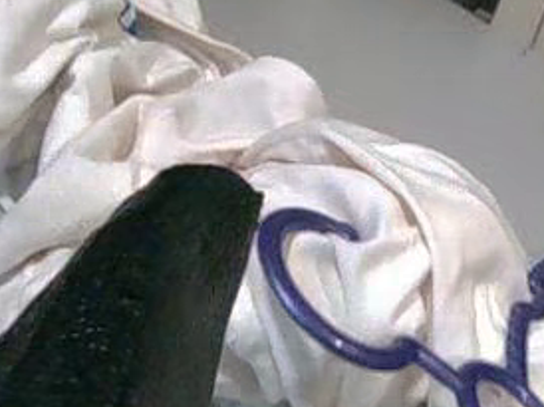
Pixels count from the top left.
[INFO] pixel [280, 221] depth from viewpoint: 228 millimeters.
[INFO] distance camera to pixel [183, 302]: 85 millimeters.
[INFO] straight-line distance pixel [72, 382] to pixel [280, 221]: 162 millimeters.
[INFO] greater camera distance (pixel [72, 382], pixel [318, 185]): Pixel [318, 185].
